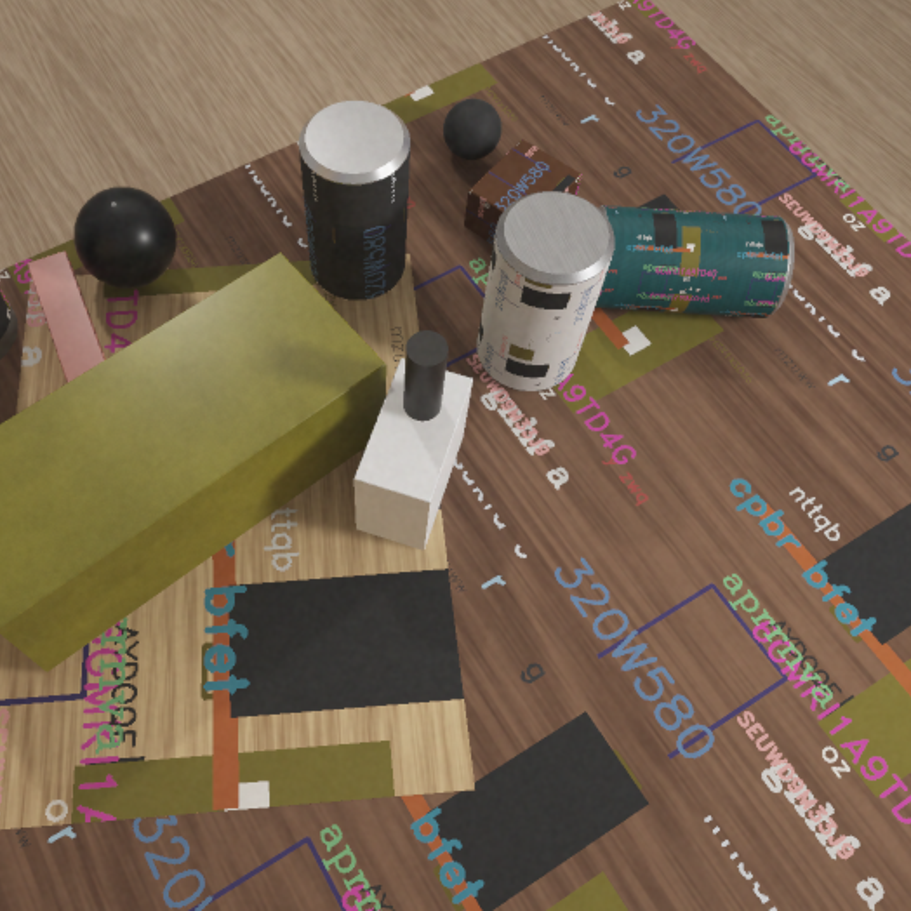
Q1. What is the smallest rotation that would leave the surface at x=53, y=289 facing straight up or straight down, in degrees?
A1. 0°.

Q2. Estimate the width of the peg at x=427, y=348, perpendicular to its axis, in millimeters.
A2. 22 mm.

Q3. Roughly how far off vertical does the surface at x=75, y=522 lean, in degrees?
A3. 90°.

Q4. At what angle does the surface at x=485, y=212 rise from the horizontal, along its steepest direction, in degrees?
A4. 89°.

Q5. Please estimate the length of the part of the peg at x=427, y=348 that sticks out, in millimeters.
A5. 58 mm.

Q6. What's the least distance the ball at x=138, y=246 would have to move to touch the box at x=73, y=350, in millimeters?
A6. 12 mm.

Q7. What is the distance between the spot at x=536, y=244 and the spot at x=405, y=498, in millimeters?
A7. 157 mm.

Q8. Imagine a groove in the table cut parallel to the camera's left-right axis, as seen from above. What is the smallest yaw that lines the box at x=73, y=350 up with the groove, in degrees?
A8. 64°.

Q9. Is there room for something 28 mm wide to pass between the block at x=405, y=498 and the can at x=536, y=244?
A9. Yes.

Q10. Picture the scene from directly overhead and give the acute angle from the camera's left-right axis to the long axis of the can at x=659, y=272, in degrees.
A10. 2°.

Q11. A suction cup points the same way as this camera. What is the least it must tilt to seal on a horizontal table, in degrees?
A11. 27°.

